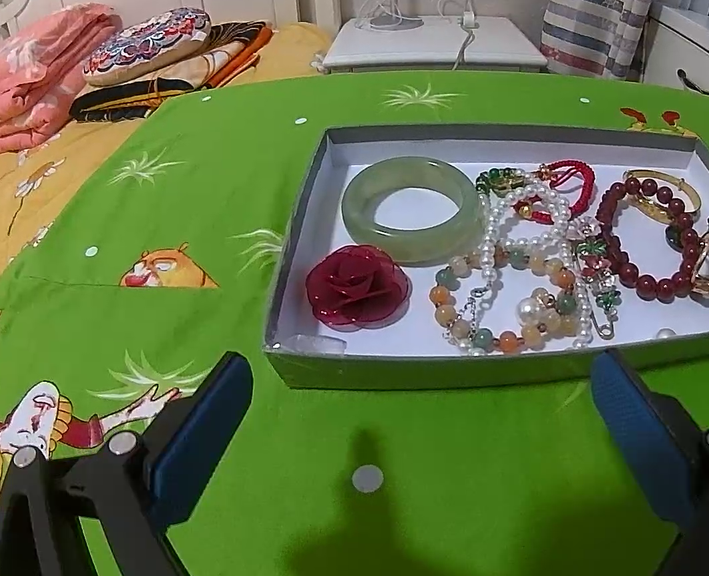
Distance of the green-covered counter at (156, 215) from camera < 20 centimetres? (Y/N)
N.
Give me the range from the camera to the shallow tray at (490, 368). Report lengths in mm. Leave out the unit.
153
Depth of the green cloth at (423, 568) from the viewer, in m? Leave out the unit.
0.127
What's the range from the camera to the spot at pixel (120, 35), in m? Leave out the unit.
0.823
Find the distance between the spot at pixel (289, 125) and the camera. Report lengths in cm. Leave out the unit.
33.4
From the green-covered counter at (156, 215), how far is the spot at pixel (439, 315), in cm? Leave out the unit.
21.4
